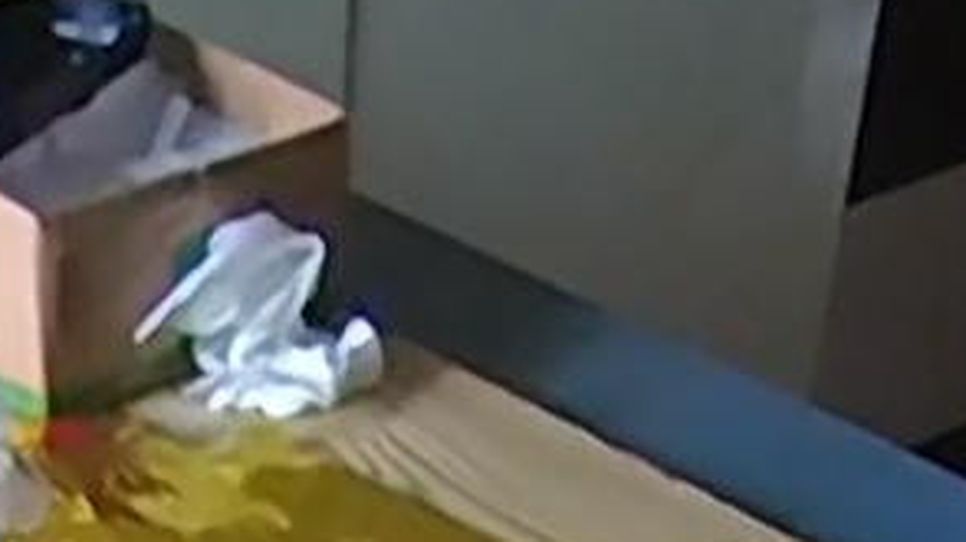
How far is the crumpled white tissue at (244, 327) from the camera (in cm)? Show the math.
Opposite edges: (209, 234), (374, 385)
Actual size ≈ 6.9 cm
Size in the image = sqrt((374 - 209)^2 + (385 - 234)^2) = 224 px
Focal length ≈ 2200 px
Distance = focal length * actual size / size in the image = 2200 * 6.9 / 224 = 67.8 cm
